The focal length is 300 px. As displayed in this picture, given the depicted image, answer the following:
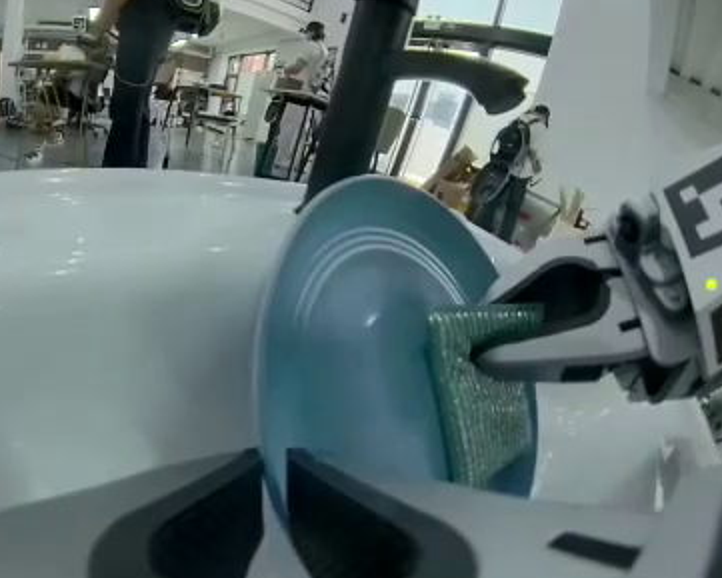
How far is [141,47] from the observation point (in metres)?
0.86

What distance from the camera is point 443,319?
191 millimetres

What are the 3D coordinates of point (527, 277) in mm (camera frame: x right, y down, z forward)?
(110, -8, 199)

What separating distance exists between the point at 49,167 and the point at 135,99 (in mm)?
1051

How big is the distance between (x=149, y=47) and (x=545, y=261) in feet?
5.16

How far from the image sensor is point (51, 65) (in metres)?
0.61

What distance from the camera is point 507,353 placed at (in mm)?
176

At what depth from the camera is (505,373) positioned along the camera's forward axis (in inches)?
7.08

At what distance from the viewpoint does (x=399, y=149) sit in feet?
15.54

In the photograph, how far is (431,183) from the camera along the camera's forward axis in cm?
347.3

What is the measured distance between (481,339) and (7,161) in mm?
2759

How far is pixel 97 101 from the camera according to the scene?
2154 millimetres

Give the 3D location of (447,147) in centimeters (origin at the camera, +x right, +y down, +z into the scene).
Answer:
(129.2, -201.0, 425.3)

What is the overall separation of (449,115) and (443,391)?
489.4cm

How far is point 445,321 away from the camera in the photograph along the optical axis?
0.19m

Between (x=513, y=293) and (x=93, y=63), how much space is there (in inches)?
63.64

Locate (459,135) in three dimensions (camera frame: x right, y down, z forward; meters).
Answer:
(1.450, -2.140, 4.136)
